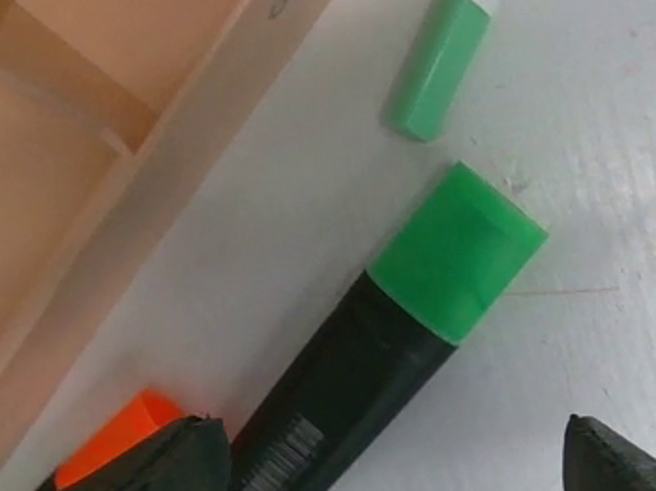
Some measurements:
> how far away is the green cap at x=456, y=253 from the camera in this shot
roughly 0.176 metres
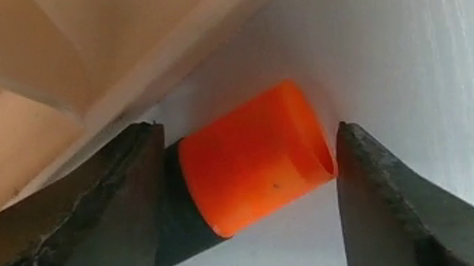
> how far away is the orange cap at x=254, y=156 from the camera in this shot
roughly 0.142 metres
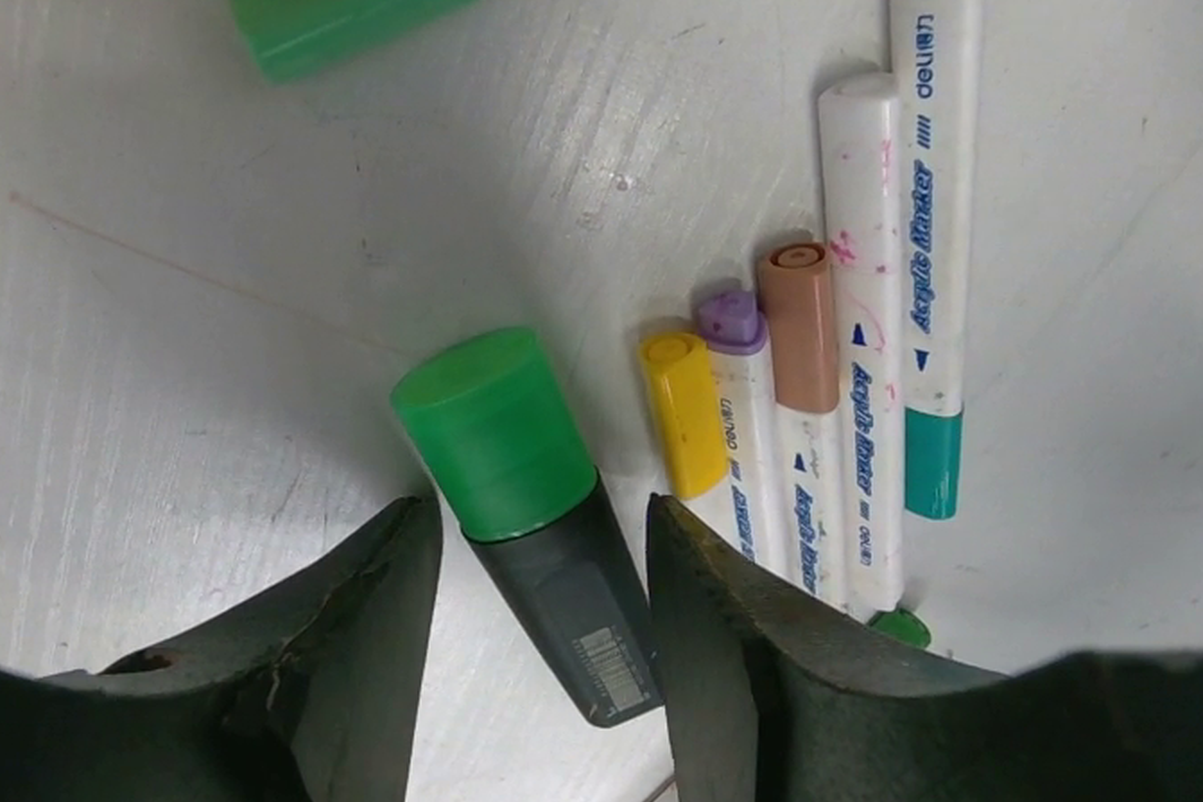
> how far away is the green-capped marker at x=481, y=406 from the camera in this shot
roughly 0.123 metres
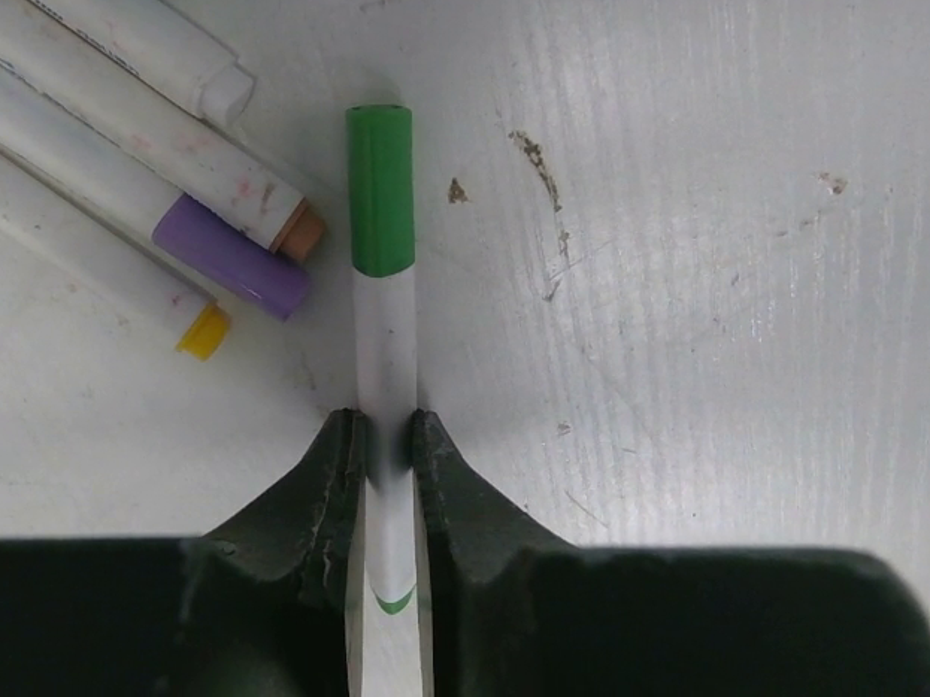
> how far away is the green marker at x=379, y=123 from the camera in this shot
roughly 0.116 metres
